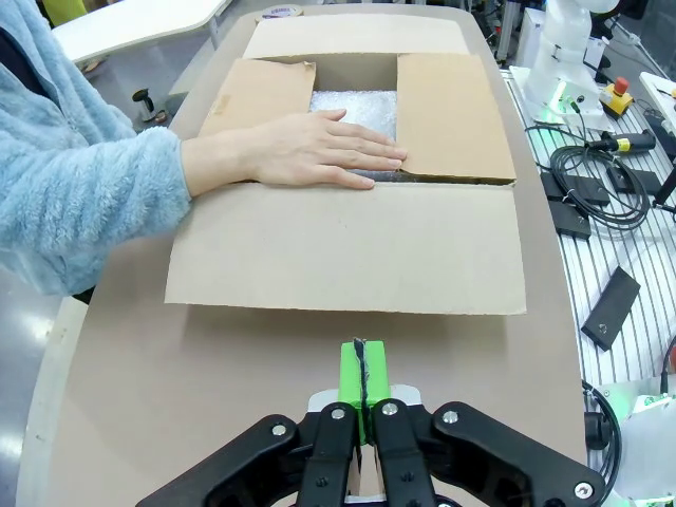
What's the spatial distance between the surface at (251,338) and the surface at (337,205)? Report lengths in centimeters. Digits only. 16.8
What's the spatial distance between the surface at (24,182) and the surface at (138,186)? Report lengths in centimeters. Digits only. 13.1
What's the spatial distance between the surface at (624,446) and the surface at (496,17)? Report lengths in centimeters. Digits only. 285.0
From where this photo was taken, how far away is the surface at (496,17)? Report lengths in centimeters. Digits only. 222.9
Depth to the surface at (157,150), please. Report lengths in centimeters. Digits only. 32.7
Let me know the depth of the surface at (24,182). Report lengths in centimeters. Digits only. 28.5
